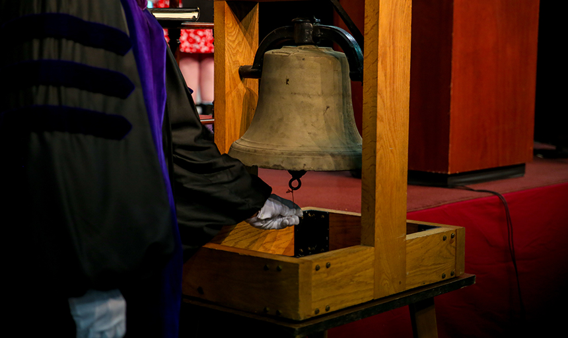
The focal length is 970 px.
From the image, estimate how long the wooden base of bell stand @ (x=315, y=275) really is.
0.58 m.

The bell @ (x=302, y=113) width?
0.28 m.

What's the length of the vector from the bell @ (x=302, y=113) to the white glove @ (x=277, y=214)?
0.23 m.

